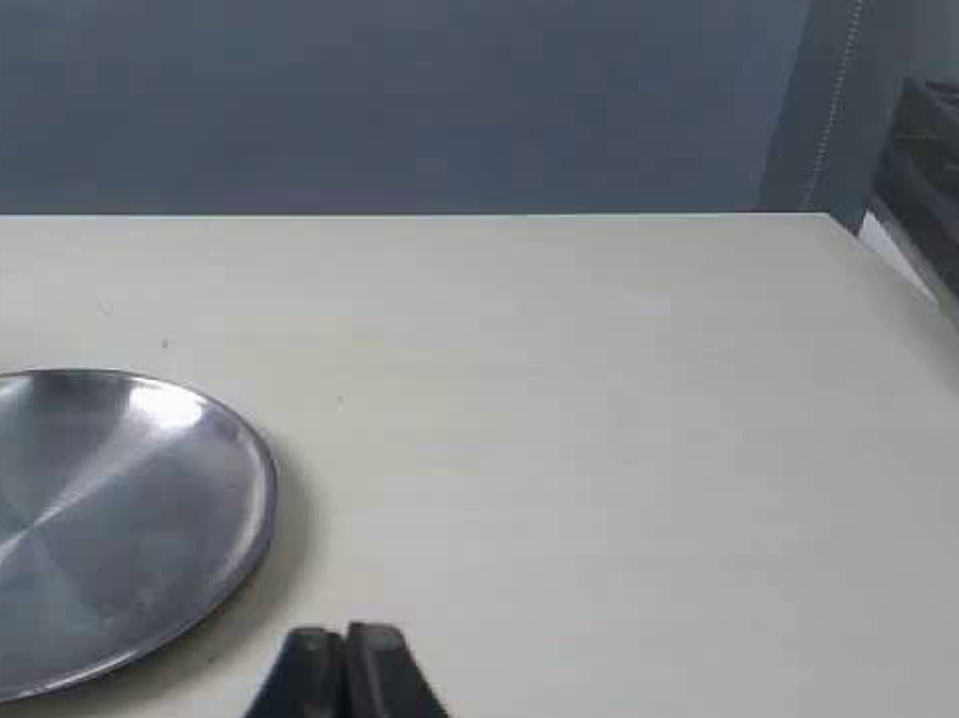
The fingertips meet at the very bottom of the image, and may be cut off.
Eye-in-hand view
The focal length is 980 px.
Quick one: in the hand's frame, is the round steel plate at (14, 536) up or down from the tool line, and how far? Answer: 10.3 cm down
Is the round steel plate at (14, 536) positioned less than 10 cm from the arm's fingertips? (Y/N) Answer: N
